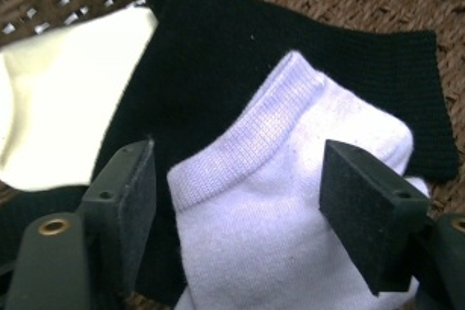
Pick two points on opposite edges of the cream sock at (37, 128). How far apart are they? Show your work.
True span ≈ 8.0 cm
Opposite edges: (13, 186), (82, 23)
Apparent span = √((82 − 13)² + (186 − 23)²) = 177 px
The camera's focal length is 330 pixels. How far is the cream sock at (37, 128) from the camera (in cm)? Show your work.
Depth = focal length × true span / apparent span = 330 × 8.0 / 177 = 14.9 cm
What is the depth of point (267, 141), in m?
0.115
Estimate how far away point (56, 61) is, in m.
0.149
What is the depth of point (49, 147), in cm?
13.9
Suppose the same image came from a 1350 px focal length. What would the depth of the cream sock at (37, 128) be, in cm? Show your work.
Depth = focal length × true span / apparent span = 1350 × 8.0 / 177 = 61.0 cm
